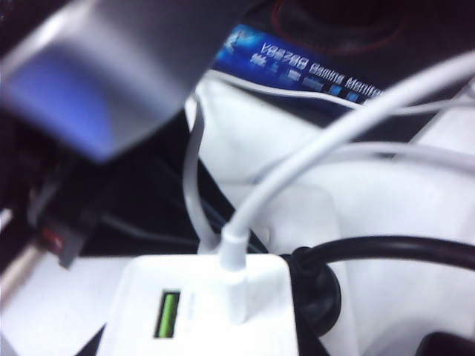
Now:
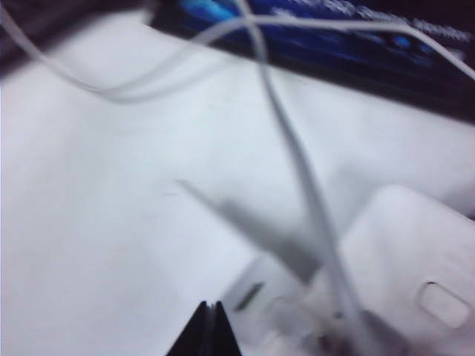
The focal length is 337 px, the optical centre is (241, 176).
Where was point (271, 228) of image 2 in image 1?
hidden
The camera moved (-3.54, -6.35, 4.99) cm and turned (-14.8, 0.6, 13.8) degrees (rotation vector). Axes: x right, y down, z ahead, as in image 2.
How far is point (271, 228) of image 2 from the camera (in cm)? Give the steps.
In image 1: hidden, so can't triangulate
Depth by eye ≈ 18.5 cm
